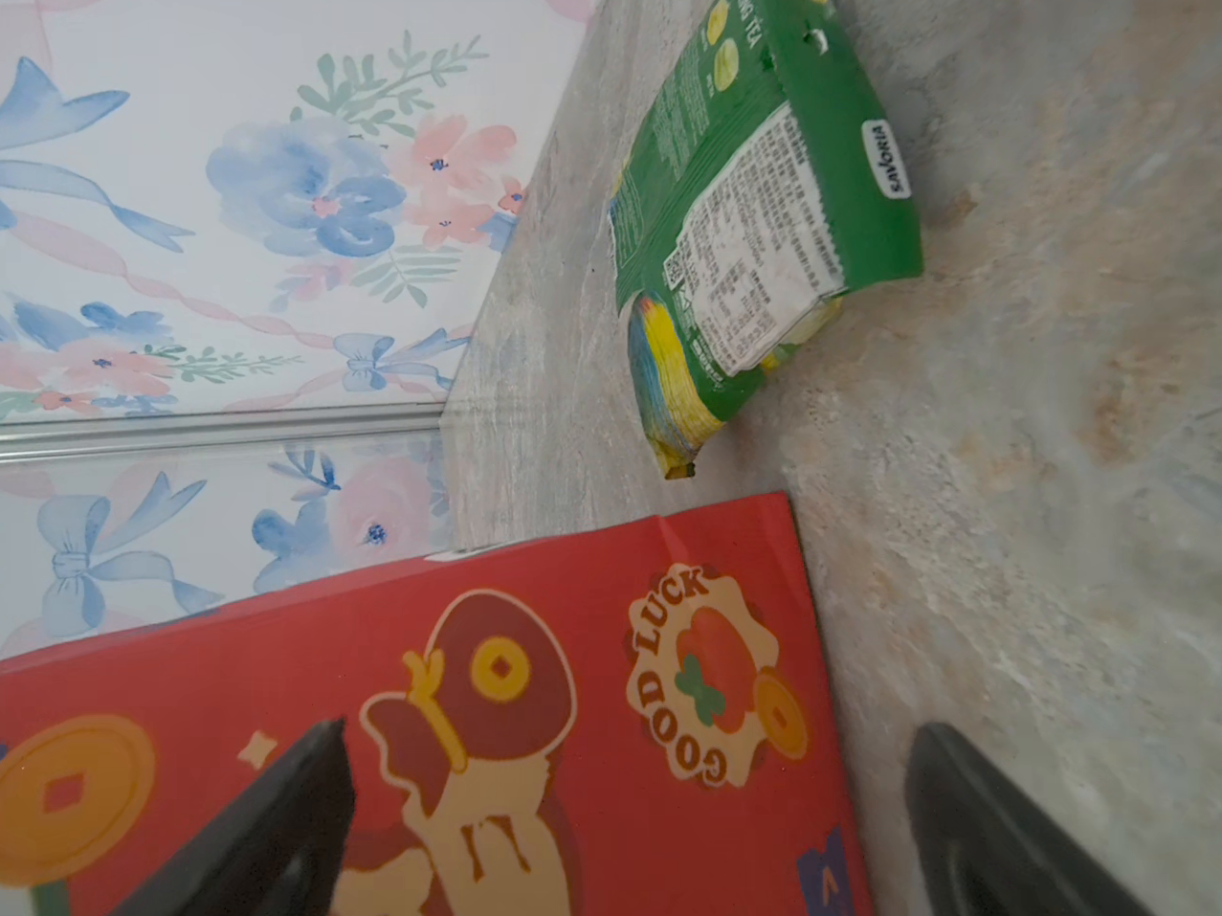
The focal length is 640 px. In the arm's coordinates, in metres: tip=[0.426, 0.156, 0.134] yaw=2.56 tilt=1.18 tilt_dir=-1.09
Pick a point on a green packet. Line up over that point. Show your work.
Green packet: pixel (759, 207)
Where the gripper would land: (1090, 630)
Offset right in the image: about -0.070 m
Offset up in the image: about 0.103 m
Image right, in the arm's axes = (cos(yaw), sin(yaw)) = (cos(2.56), sin(2.56)) = (-0.836, 0.549)
Image up, in the arm's axes = (-sin(yaw), cos(yaw)) = (-0.549, -0.836)
Move = offset right * image right + offset up * image up = -0.070 * (-0.836, 0.549) + 0.103 * (-0.549, -0.836) = (0.002, -0.125) m
New position = tip + move = (0.426, 0.156) + (0.002, -0.125) = (0.428, 0.031) m
Distance to move = sqrt(0.002^2 + (-0.125)^2) = 0.125 m
Already lined up (within 0.02 m)? 0.125 >= 0.02, so no
